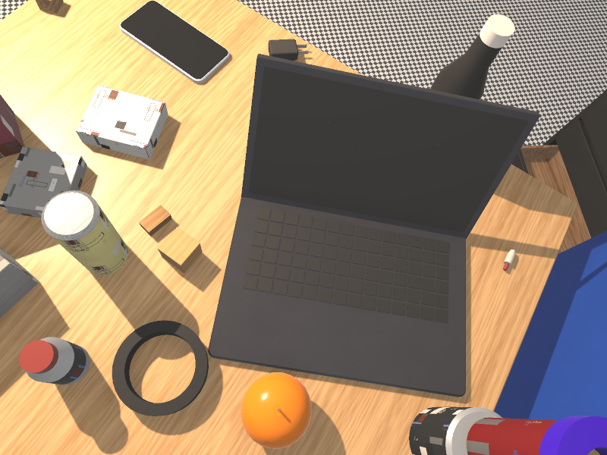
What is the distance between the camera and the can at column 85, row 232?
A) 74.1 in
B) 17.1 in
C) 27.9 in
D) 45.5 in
B
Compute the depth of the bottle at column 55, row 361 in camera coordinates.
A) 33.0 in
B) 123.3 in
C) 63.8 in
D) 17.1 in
D
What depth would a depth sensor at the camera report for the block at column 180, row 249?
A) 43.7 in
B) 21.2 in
B
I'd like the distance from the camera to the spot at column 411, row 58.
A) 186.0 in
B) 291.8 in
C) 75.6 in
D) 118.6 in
C
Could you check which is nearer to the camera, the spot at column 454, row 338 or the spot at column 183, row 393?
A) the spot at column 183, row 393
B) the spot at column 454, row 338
A
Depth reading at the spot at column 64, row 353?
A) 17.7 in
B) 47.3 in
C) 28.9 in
A
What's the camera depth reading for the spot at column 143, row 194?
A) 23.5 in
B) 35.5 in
A
